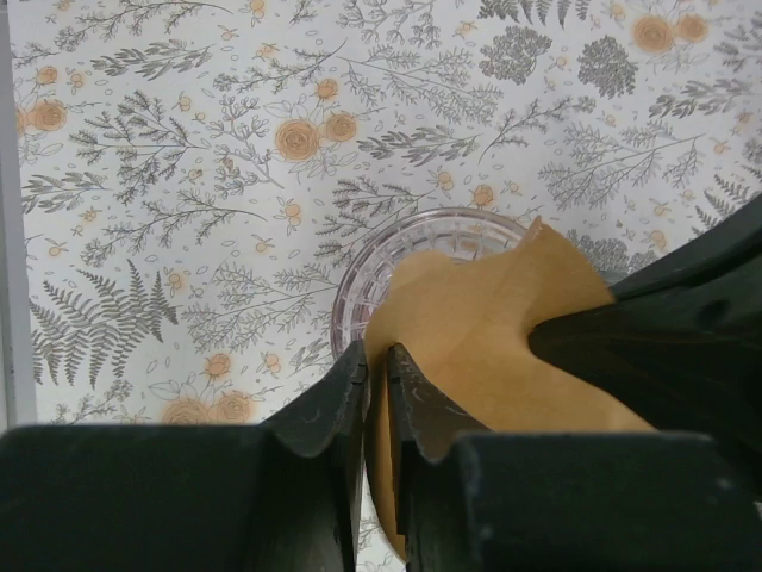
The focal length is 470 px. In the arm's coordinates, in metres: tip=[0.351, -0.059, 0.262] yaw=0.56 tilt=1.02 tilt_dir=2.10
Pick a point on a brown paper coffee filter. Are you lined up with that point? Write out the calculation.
Brown paper coffee filter: pixel (464, 318)
Spot straight below the gripper: (376, 350)
Offset right in the picture ≈ 0.029 m
Offset up in the picture ≈ 0.010 m
Picture right, in the arm's axes = (cos(yaw), sin(yaw)) = (cos(0.56), sin(0.56)) = (0.847, 0.531)
Picture up, in the arm's axes = (-sin(yaw), cos(yaw)) = (-0.531, 0.847)
Move = offset right * picture right + offset up * picture up = 0.029 * (0.847, 0.531) + 0.010 * (-0.531, 0.847) = (0.019, 0.024) m
Goal = tip + move = (0.351, -0.059) + (0.019, 0.024) = (0.370, -0.035) m
Distance to move = sqrt(0.019^2 + 0.024^2) = 0.031 m
Lined up (within 0.02 m)? 0.031 >= 0.02, so no
